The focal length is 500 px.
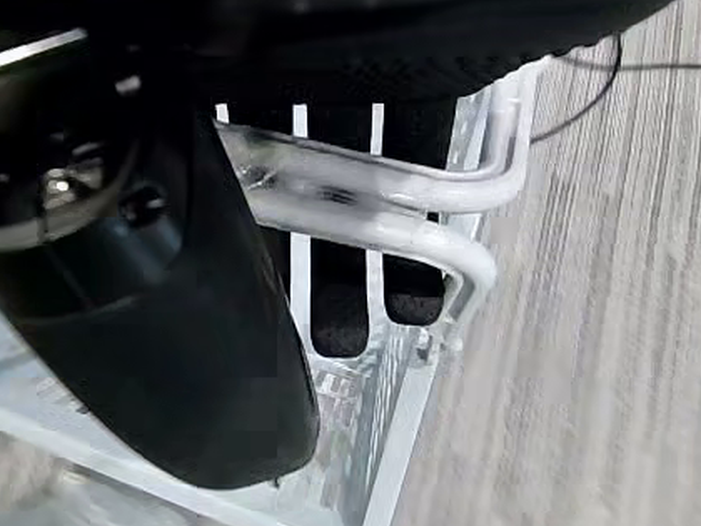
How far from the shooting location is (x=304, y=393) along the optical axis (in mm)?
84

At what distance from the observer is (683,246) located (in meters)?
0.763

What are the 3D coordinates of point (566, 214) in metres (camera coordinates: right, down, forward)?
(0.304, -0.069, 0.749)

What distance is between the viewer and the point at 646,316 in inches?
28.51

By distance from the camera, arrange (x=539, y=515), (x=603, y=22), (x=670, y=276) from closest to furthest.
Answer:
(x=603, y=22) < (x=539, y=515) < (x=670, y=276)

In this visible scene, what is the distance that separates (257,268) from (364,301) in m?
0.063

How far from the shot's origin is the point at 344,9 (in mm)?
50

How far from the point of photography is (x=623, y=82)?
0.818m

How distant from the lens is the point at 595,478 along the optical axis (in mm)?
650

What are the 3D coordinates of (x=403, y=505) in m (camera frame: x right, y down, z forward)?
(0.060, 0.282, 0.598)

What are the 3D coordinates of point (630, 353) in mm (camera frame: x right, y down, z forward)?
(366, 119, 705)

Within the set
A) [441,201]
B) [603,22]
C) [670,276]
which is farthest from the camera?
[670,276]

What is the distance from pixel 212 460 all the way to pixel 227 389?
0.59 inches

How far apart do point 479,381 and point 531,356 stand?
0.079m

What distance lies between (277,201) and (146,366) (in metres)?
0.046

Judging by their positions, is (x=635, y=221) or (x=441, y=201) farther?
(x=635, y=221)

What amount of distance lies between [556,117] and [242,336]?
81.4 cm

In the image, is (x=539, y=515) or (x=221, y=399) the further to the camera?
(x=539, y=515)

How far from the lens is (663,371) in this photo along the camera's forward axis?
0.705m

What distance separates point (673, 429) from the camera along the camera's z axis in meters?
0.684

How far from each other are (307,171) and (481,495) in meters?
0.620

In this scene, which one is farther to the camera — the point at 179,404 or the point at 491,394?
the point at 491,394

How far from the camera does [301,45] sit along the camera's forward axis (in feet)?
0.172
